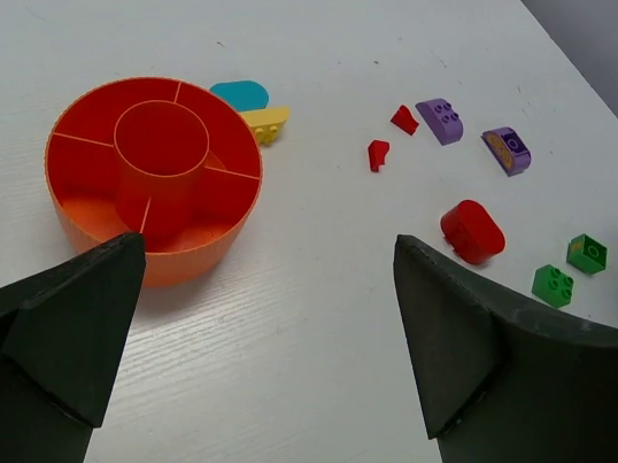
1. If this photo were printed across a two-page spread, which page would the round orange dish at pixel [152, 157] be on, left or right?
left
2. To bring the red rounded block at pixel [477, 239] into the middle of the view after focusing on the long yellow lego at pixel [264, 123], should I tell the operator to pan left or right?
right
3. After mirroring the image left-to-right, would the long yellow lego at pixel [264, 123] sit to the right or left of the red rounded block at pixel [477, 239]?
right
